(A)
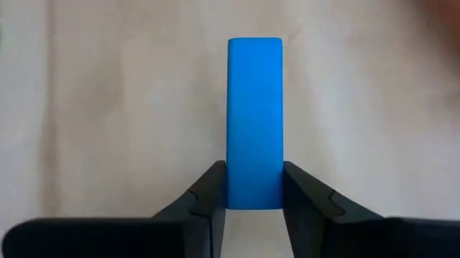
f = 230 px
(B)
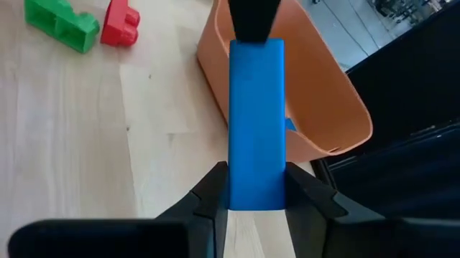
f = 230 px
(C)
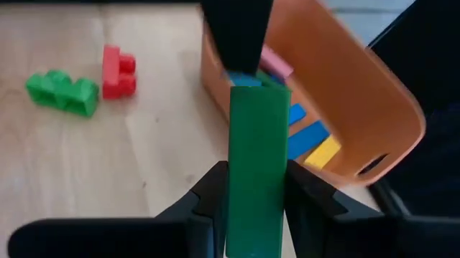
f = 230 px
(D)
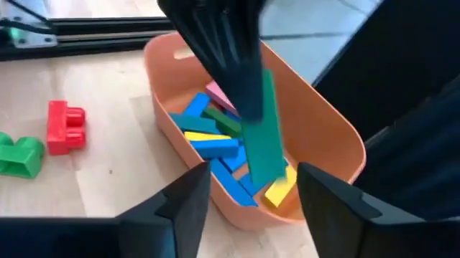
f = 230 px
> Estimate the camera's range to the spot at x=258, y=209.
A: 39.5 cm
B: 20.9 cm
B
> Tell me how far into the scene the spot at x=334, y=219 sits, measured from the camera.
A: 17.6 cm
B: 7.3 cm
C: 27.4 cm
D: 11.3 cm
B
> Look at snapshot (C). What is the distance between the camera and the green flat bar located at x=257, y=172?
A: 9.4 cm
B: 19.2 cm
A
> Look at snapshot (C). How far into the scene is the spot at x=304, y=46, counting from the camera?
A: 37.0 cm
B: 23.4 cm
A
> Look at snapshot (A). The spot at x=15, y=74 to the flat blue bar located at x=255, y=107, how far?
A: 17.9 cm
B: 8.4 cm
A
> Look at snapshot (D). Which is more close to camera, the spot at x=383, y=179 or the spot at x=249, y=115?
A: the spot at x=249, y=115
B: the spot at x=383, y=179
A
